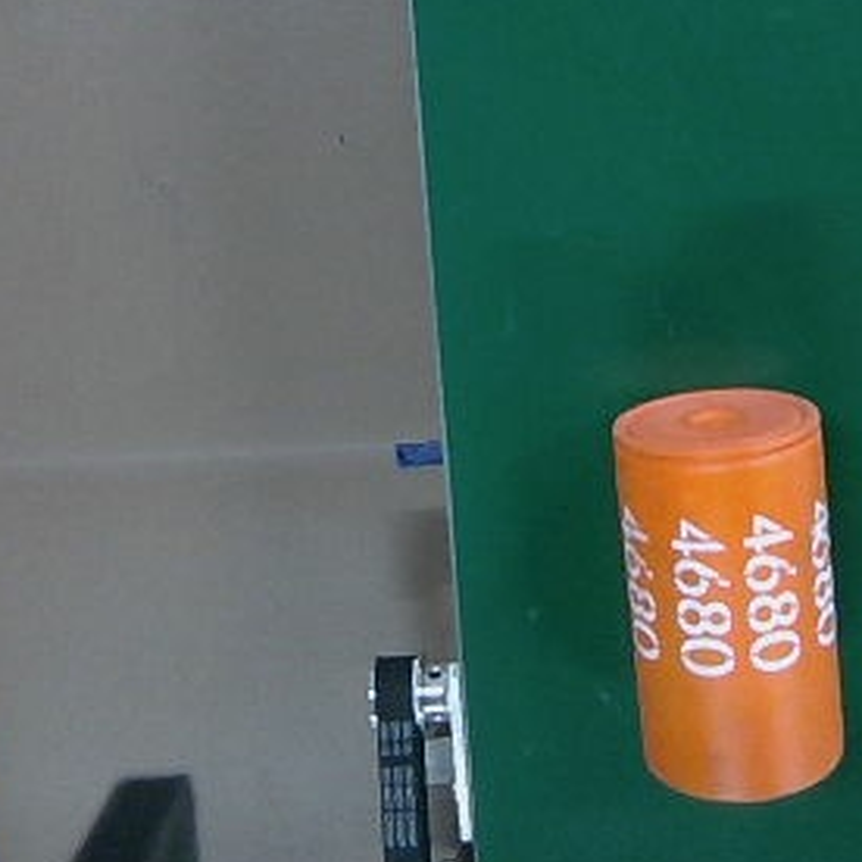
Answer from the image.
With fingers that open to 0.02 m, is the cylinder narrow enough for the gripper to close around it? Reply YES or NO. NO
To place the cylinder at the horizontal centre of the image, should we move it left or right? Left
